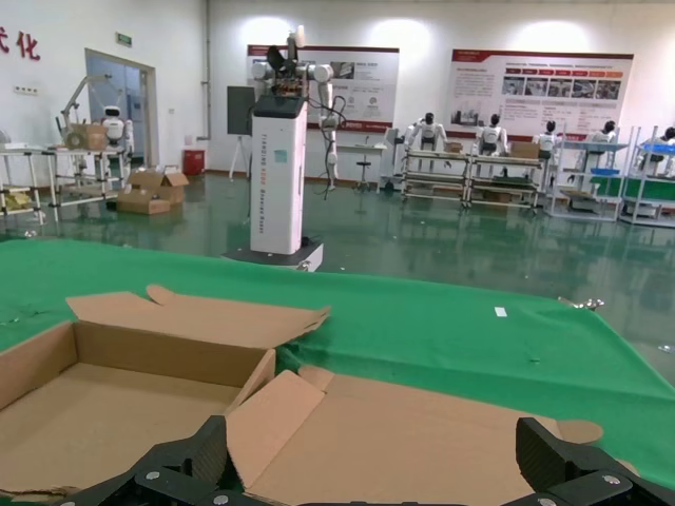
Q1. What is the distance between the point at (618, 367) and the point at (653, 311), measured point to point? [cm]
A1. About 279.5 centimetres, straight-line.

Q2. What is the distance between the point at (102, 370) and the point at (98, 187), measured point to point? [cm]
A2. About 524.8 centimetres, straight-line.

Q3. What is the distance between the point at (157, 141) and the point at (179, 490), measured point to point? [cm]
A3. About 684.8 centimetres, straight-line.

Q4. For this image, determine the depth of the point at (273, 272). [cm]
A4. 83.3 centimetres, roughly.

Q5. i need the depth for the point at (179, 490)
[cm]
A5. The depth is 10.3 centimetres.

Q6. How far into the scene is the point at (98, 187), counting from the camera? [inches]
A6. Somewhere near 194.1 inches.

